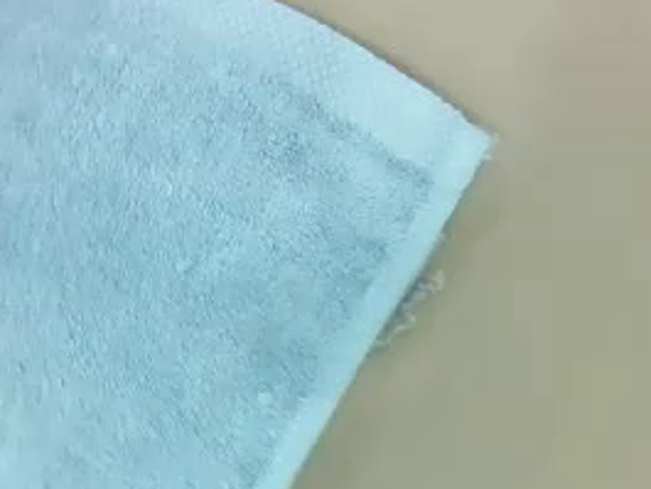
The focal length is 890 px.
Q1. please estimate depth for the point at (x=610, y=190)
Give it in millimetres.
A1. 237 mm

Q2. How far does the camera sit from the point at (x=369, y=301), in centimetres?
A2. 23.6 cm

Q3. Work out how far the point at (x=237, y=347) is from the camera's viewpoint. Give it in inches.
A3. 9.3 in

